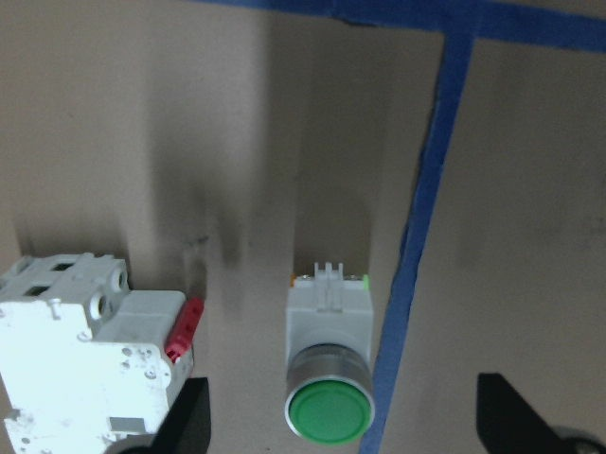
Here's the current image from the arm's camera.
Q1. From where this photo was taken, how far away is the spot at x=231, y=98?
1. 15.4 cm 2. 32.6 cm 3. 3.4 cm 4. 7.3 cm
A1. 1

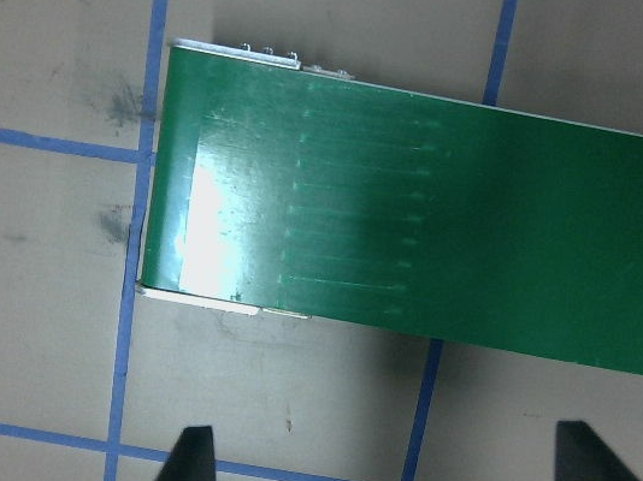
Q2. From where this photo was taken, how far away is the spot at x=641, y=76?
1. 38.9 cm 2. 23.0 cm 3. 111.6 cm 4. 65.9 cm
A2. 1

